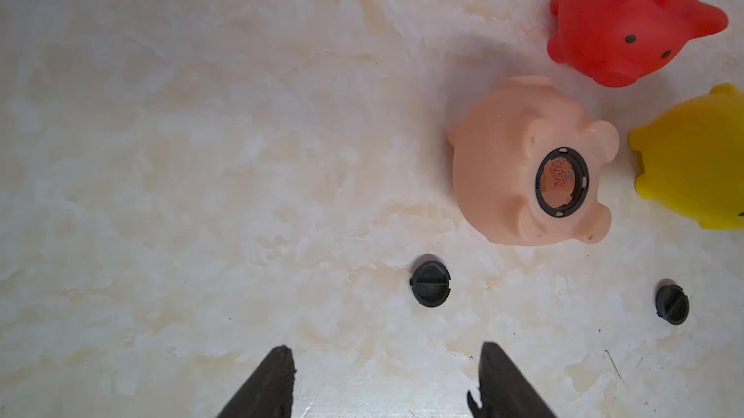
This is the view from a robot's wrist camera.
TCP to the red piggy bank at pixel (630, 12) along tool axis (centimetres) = 23
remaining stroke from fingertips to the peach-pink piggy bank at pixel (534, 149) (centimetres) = 13
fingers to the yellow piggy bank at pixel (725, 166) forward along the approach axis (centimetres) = 19
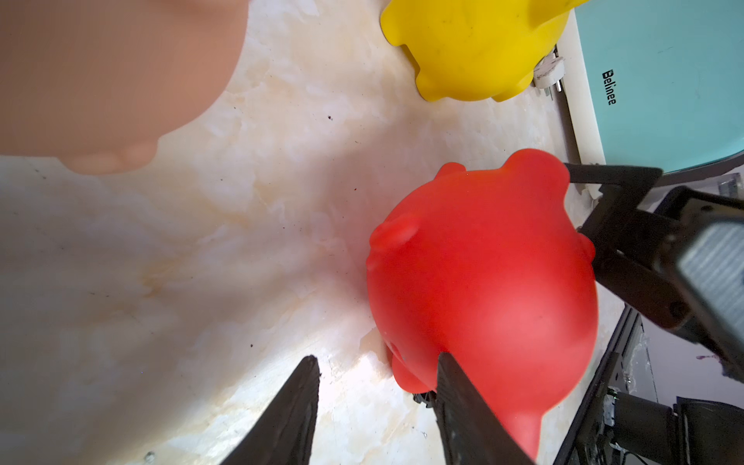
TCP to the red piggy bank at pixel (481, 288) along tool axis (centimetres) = 1
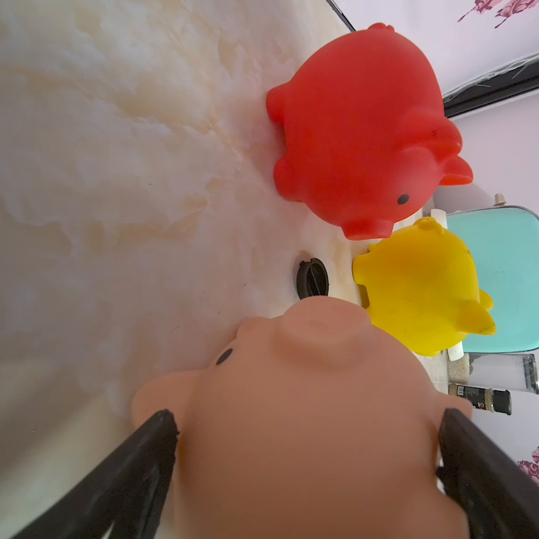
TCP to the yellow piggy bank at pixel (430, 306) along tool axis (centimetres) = 15
